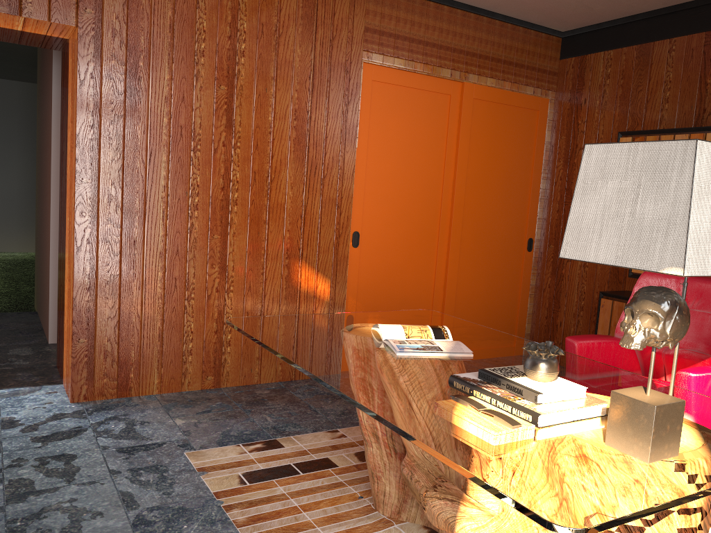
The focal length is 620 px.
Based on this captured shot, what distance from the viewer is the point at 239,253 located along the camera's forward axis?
3672 mm

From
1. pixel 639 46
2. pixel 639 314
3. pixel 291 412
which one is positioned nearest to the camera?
pixel 639 314

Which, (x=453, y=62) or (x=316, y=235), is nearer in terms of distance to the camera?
(x=316, y=235)

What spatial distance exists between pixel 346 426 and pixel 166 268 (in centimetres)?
133

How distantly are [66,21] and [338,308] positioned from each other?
2239mm

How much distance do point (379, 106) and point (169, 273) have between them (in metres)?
1.75

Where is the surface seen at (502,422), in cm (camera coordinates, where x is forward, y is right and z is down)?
(153, 37, 39)

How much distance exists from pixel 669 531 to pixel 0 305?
27.4 feet

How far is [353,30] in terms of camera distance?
3864mm

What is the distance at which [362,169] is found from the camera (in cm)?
407

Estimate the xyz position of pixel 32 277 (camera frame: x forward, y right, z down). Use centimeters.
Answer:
(1023, -537, 18)

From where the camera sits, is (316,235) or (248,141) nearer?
(248,141)

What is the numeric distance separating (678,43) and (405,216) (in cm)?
208

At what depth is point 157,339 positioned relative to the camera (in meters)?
3.49

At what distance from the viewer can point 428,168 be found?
4368 mm

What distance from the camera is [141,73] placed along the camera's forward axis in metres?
3.26

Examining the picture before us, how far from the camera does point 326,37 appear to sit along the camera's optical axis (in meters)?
3.77

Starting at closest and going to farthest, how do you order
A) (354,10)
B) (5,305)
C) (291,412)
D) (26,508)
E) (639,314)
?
(639,314)
(26,508)
(291,412)
(354,10)
(5,305)

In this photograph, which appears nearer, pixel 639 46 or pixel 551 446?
pixel 551 446

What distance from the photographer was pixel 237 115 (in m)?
3.55

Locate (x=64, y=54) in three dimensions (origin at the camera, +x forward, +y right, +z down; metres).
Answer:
(3.58, -1.70, -1.23)

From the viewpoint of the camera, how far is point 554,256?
4.84m

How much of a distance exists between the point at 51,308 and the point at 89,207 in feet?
5.09
